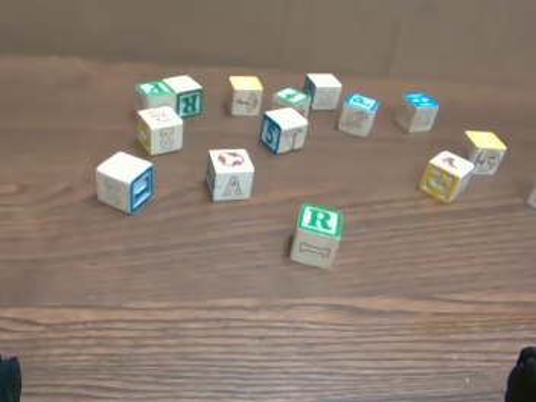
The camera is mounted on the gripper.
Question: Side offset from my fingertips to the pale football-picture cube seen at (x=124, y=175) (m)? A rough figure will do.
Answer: Left: 0.09 meters.

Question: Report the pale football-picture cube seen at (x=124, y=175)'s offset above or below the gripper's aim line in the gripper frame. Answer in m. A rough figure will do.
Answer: Down: 0.07 meters.

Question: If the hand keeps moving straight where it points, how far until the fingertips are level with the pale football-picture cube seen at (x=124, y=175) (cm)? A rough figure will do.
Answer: 26 centimeters.

